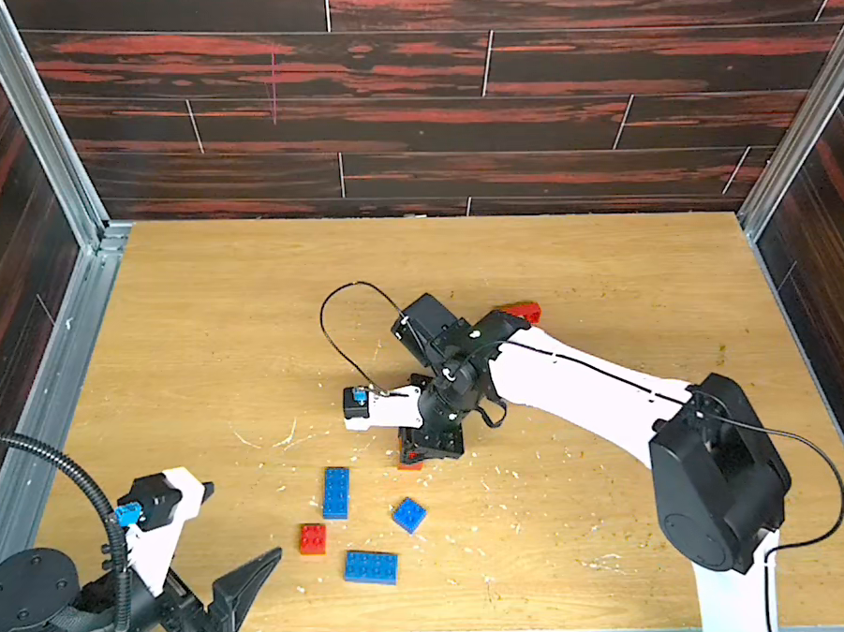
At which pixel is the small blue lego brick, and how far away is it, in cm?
(410, 513), 88.4 cm
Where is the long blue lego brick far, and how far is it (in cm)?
(334, 500), 89.5 cm
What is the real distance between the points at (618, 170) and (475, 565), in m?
0.694
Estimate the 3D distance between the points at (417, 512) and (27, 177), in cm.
78.9
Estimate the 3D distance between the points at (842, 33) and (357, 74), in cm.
68.8
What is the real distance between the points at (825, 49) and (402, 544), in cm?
92.0
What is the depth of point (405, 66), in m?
0.997
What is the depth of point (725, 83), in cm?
102.5
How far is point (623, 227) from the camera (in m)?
1.233
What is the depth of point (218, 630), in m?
0.538
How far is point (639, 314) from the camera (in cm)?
110.5
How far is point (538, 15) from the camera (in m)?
0.935
